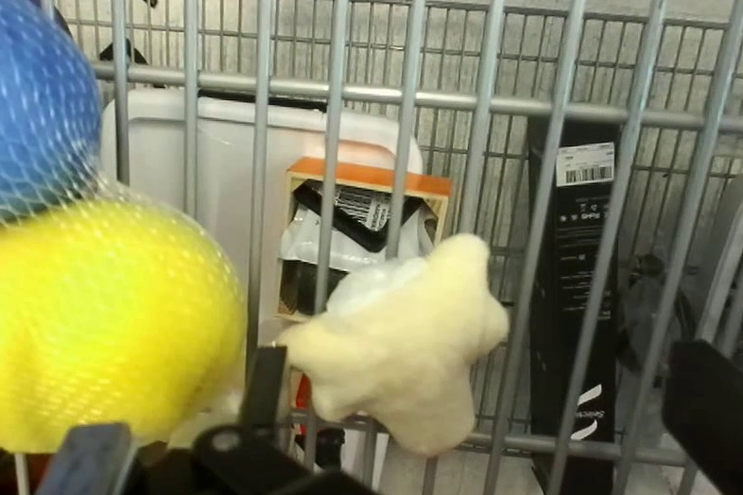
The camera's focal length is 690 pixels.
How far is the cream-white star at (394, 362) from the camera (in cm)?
19.0
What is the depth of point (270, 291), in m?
0.62
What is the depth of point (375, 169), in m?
0.58
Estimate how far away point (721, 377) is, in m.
0.14
